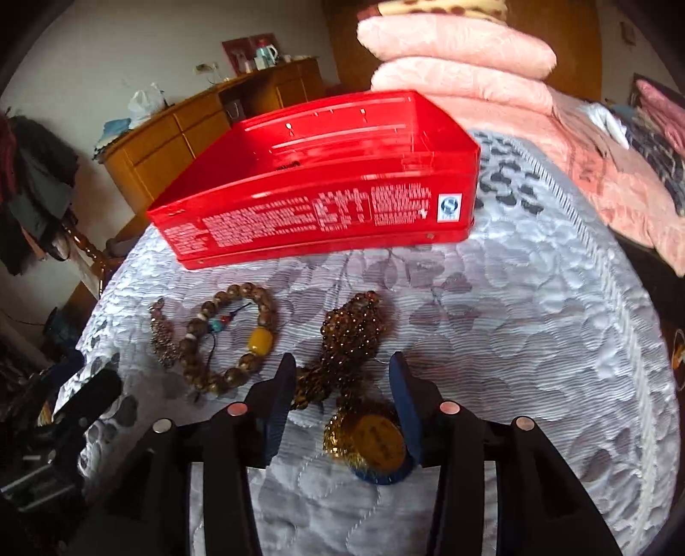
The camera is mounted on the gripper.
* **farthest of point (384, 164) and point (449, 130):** Point (449, 130).
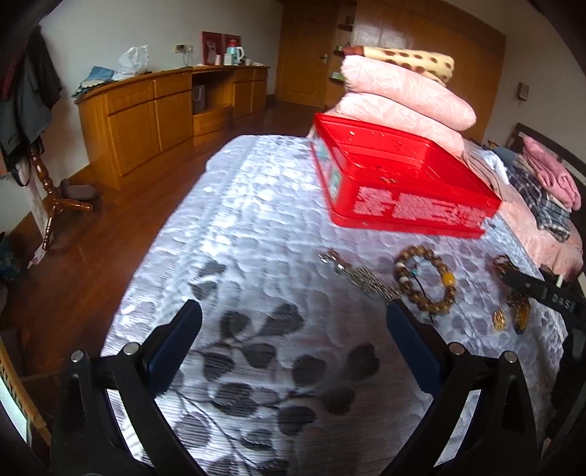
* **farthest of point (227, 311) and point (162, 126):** Point (162, 126).
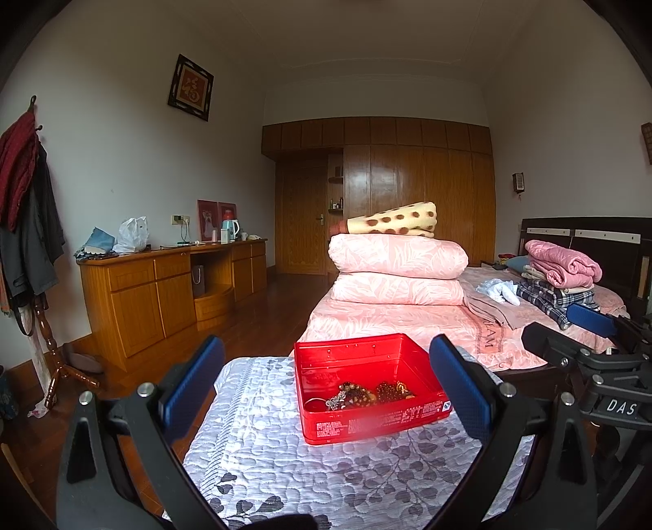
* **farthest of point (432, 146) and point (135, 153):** Point (432, 146).
